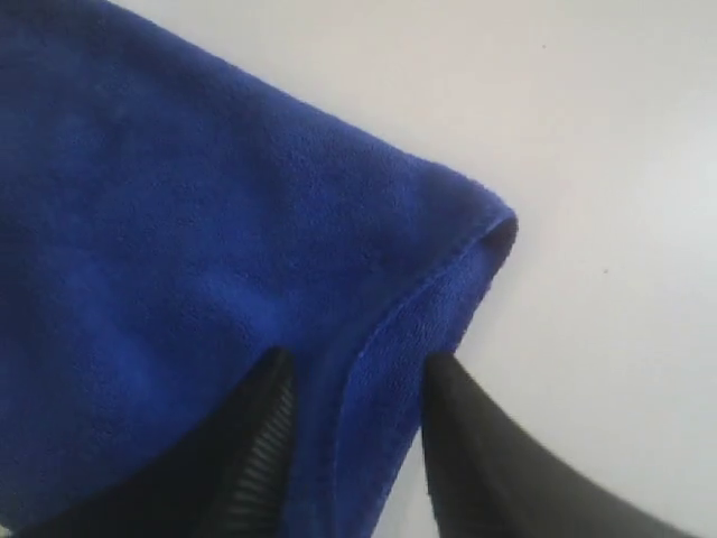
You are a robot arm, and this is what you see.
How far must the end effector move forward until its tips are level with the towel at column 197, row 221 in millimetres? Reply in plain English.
For the fingertips to be even with the towel, the arm must advance 81 millimetres.
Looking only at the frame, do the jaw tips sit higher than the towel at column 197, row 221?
No.
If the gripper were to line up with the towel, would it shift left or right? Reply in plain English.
The side of the gripper that the towel is on is the left.
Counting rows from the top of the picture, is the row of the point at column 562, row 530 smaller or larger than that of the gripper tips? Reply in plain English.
The row number is larger for the point at column 562, row 530.
